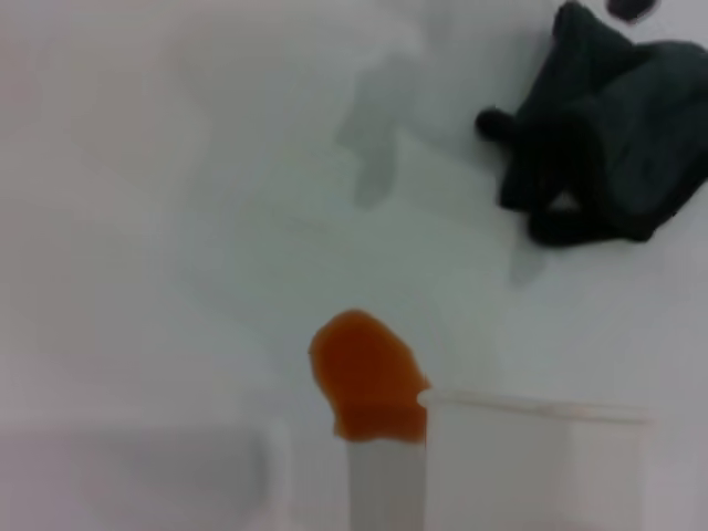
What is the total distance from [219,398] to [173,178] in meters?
0.09

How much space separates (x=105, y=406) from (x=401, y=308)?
4.16 inches

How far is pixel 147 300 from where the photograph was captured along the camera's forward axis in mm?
231

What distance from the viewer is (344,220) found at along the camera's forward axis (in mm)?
257

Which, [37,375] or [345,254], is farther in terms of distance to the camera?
[345,254]

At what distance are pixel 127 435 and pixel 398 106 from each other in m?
0.17

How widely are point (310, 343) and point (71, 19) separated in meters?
0.16

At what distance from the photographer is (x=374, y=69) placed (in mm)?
289

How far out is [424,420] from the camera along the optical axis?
0.759 feet

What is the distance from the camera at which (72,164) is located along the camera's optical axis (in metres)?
0.25

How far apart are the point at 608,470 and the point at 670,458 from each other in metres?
0.03

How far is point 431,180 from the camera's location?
0.891 ft

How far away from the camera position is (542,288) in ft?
0.86

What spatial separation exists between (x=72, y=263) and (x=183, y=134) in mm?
65

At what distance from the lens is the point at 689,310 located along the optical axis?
26.9cm

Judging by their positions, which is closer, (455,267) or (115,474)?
(115,474)

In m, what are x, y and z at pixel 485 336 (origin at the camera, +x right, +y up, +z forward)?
(0.051, -0.025, 0.249)

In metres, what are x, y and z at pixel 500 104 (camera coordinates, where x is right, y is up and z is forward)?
(0.067, 0.071, 0.293)

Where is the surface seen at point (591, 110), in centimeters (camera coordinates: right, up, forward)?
(9.1, 5.9, 25.4)

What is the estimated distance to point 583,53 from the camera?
27.9cm

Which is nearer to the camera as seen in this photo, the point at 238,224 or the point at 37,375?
the point at 37,375
